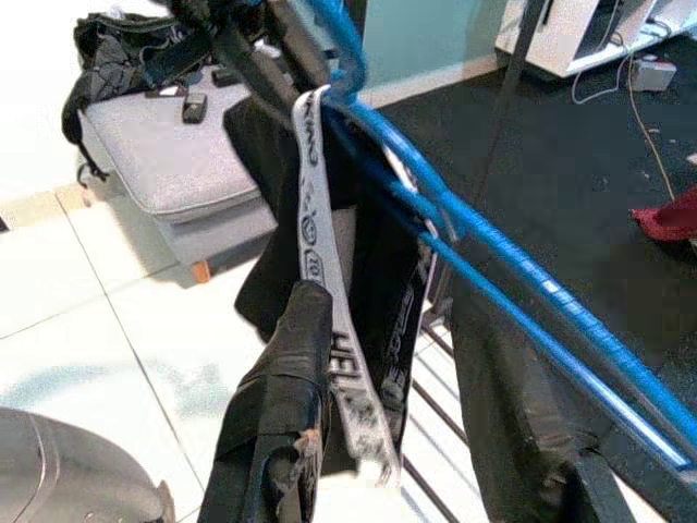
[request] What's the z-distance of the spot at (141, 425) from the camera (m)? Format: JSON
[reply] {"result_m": 0.832}
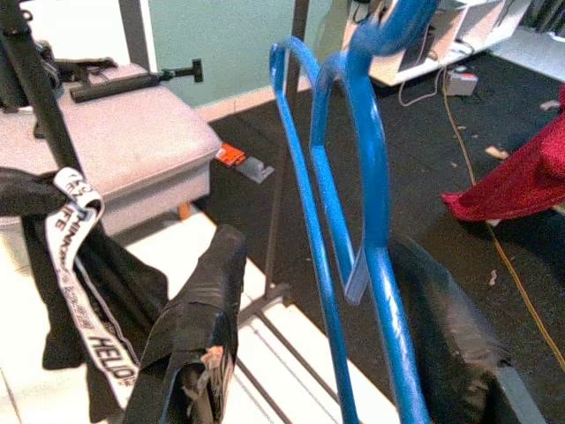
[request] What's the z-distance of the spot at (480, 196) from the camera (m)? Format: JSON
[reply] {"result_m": 1.173}
